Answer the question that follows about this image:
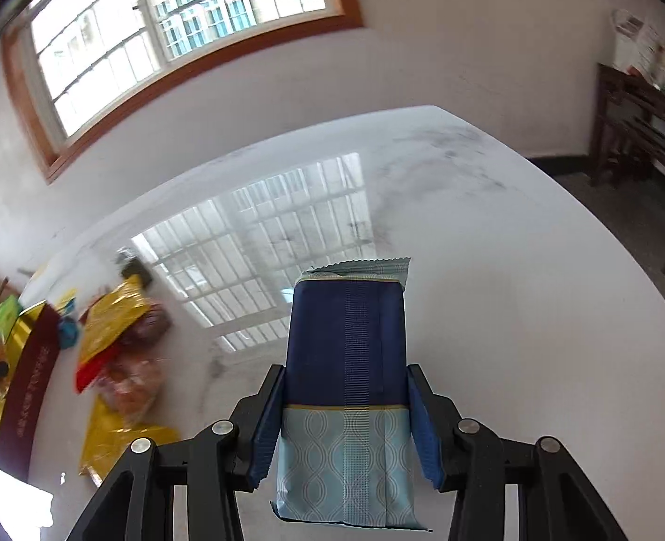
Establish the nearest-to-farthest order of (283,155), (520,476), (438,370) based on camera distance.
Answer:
(520,476), (438,370), (283,155)

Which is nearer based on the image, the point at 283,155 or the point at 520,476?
the point at 520,476

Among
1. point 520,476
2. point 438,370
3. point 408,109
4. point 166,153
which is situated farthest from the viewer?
point 166,153

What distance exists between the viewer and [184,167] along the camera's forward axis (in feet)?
3.309

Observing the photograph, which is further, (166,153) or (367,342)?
(166,153)

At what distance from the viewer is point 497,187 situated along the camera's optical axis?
24.0 centimetres

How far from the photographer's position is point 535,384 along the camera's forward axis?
11.3 centimetres

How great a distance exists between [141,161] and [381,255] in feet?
3.898

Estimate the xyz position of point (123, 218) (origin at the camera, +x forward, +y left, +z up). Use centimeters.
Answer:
(46.6, 42.1, 11.6)

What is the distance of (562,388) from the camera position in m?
0.105

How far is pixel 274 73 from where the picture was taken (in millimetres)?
850

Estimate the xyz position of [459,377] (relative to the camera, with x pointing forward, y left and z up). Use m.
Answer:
(0.129, -0.064, -0.053)

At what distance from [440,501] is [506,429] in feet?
0.151

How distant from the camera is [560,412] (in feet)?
0.320

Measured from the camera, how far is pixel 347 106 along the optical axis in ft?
3.204

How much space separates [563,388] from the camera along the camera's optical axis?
105 mm

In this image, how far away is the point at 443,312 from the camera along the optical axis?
6.28 inches

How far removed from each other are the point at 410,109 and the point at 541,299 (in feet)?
1.498

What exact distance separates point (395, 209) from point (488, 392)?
169 mm

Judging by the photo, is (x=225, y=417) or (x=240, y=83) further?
(x=240, y=83)

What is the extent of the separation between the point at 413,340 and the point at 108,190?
138.5 centimetres

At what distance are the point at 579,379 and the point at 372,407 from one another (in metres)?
0.119

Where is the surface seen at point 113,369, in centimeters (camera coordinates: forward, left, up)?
(14.9, 15.4, -6.4)
